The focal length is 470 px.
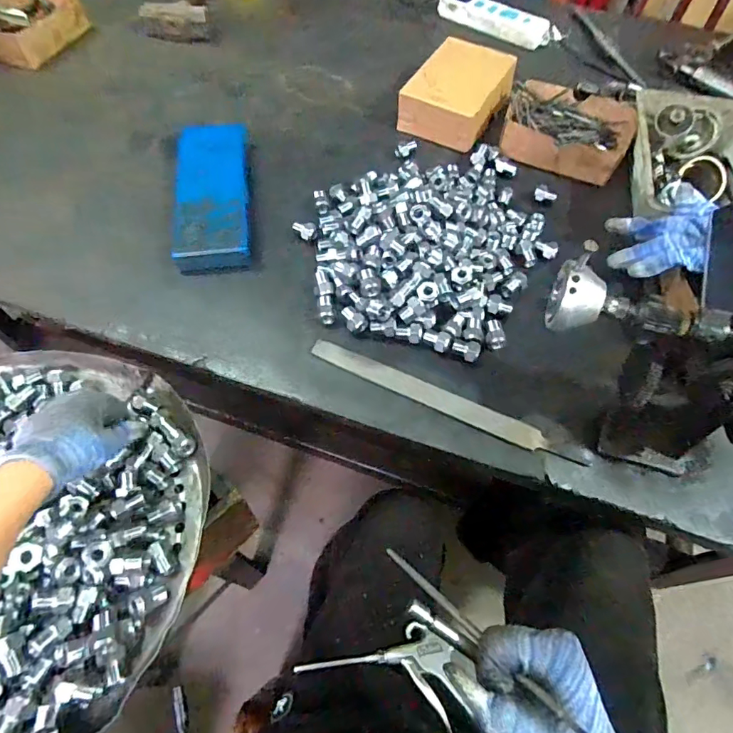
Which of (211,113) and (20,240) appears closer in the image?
(20,240)

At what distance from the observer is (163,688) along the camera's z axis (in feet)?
2.63

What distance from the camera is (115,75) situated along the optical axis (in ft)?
2.62

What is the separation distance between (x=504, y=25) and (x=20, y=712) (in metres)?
1.13

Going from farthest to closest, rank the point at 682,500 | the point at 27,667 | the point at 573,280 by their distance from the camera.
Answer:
the point at 682,500 → the point at 27,667 → the point at 573,280

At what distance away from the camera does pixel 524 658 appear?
0.28 m

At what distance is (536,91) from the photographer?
2.310 ft

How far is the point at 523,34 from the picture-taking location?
0.85 metres

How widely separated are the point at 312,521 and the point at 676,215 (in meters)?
0.82

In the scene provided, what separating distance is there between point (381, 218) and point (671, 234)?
341 mm

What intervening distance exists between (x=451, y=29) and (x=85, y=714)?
43.86 inches

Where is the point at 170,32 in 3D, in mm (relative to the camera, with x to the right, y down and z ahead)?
(-348, -593, 835)

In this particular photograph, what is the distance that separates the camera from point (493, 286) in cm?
55.4

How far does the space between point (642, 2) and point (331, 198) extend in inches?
66.06

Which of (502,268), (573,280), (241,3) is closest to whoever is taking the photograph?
(573,280)

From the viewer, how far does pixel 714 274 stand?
59.8 centimetres

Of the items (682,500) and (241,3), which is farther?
(241,3)

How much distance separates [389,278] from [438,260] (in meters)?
0.06

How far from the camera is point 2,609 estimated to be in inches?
15.26

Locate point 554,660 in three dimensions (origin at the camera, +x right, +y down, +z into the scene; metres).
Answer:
(0.109, 0.170, 0.272)

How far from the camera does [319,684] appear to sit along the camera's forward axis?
479 mm

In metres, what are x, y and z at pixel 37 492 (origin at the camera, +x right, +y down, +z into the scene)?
(-0.245, 0.094, 0.350)

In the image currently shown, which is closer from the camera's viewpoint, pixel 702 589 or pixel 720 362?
pixel 720 362
